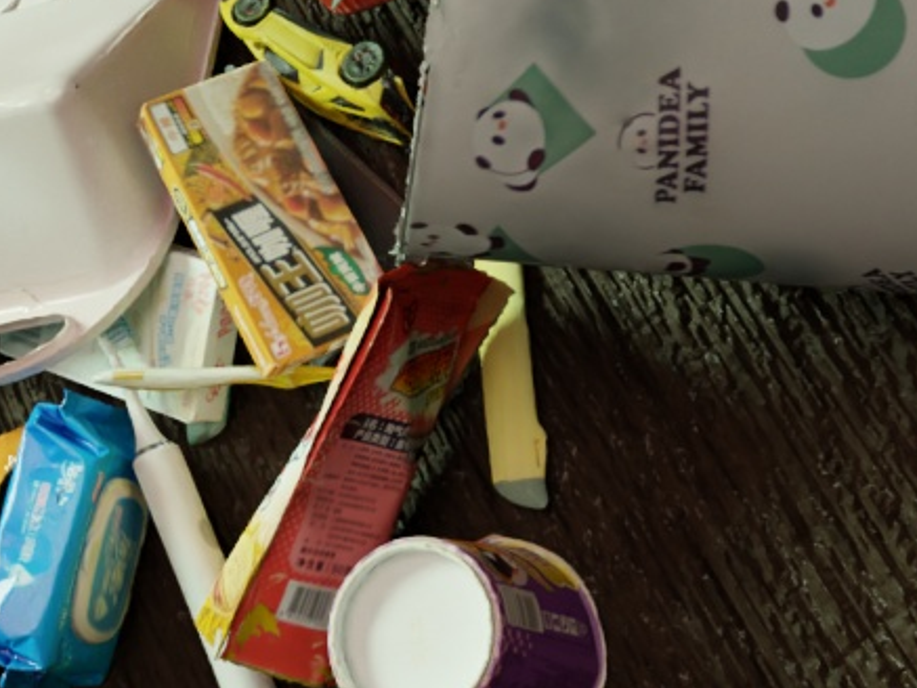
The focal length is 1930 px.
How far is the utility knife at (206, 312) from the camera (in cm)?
102.9
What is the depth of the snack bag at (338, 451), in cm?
90.5
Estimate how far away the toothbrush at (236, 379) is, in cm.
97.2
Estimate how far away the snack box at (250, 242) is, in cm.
97.9
